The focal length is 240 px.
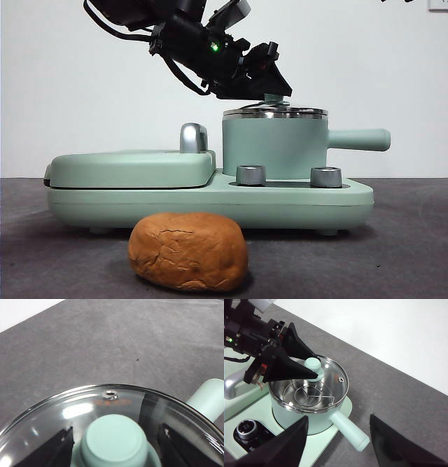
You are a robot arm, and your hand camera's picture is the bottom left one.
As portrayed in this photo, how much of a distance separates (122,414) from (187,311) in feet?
1.656

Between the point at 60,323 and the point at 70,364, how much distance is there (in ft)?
0.498

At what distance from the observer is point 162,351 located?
1.577 feet

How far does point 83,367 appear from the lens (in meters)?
0.439

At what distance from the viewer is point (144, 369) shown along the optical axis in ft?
1.440

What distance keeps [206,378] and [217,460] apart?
29.4cm

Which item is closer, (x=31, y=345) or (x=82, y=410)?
(x=82, y=410)

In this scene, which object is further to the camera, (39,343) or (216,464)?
(39,343)

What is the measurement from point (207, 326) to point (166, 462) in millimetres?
519

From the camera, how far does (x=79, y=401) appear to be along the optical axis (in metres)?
0.190

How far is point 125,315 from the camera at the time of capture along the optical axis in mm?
587

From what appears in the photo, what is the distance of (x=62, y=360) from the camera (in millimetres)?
454

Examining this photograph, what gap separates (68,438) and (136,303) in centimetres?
58.5

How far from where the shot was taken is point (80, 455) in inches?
4.62

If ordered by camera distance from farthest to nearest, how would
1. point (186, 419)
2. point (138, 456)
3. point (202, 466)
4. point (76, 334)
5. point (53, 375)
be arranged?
point (76, 334)
point (53, 375)
point (186, 419)
point (138, 456)
point (202, 466)

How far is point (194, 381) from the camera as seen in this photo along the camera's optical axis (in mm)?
419

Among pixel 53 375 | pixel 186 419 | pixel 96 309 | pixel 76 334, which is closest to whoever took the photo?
pixel 186 419

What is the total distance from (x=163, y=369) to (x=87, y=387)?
0.275 m

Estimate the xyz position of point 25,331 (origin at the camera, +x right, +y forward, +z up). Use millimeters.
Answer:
(-184, 522, 109)

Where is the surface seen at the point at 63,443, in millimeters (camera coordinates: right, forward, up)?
(-20, 104, -25)

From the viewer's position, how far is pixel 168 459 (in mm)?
106

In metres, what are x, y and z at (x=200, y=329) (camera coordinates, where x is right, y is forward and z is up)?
(0.200, 0.545, 0.120)
